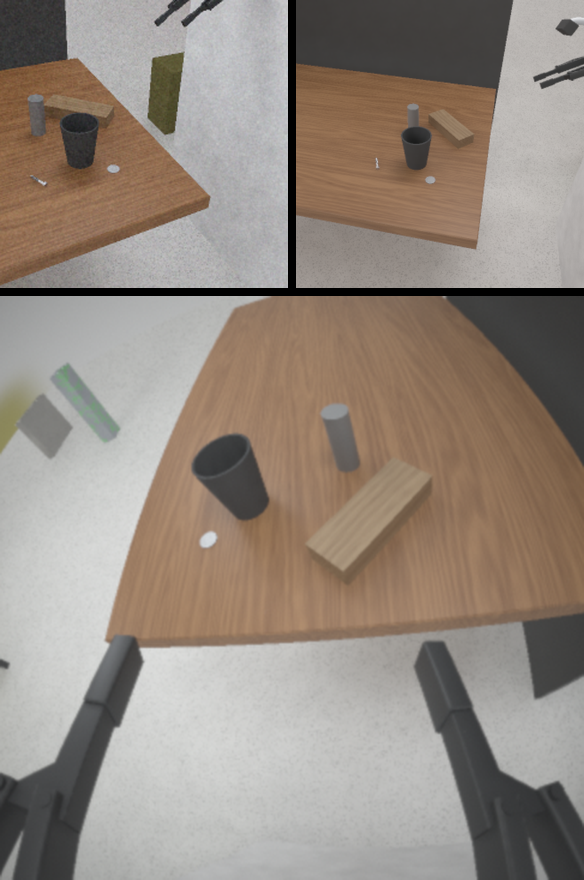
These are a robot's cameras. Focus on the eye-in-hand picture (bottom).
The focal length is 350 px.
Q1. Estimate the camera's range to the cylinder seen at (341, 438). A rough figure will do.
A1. 34 centimeters

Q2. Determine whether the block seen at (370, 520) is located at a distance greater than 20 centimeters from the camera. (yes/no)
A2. yes

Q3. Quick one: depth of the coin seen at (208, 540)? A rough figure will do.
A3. 39 centimeters

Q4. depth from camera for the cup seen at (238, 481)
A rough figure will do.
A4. 33 centimeters

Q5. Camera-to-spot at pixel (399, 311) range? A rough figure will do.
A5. 57 centimeters

